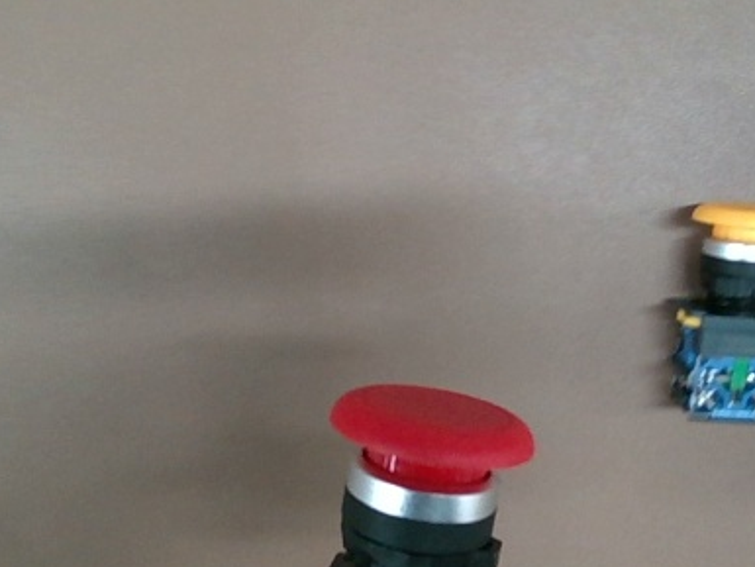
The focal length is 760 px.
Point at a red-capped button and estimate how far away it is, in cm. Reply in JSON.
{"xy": [430, 440], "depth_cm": 13.7}
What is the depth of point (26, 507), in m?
0.316
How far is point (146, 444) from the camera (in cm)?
31.0
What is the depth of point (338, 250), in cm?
29.3
